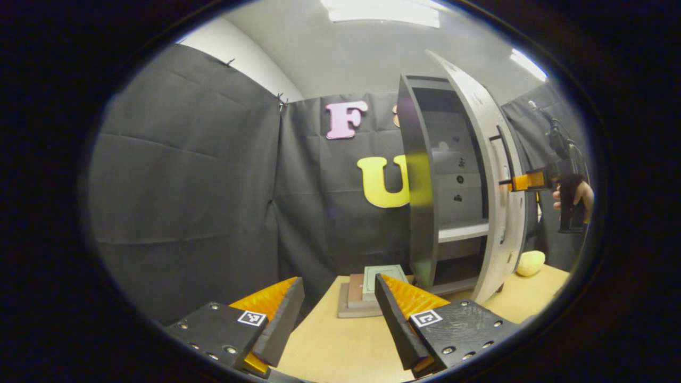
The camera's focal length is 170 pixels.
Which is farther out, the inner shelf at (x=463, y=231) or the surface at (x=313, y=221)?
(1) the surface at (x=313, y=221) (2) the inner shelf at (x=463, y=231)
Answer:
1
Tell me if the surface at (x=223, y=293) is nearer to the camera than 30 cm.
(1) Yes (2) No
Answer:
2
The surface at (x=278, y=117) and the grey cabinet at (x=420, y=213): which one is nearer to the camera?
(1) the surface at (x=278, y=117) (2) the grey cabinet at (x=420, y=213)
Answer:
2
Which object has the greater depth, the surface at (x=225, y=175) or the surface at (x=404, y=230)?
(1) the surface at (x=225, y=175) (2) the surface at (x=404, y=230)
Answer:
2
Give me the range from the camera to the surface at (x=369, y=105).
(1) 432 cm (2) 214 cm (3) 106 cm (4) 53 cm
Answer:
3
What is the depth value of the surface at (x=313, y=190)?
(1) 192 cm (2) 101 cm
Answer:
2
